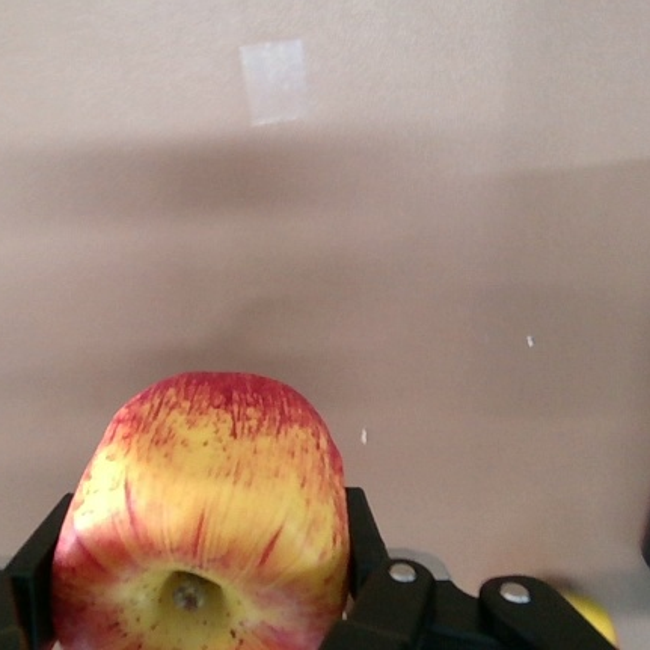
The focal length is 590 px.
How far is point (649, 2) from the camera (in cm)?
22.4
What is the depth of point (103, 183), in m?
0.242
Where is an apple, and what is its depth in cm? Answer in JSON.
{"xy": [204, 537], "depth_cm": 10.9}
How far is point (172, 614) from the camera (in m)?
0.118
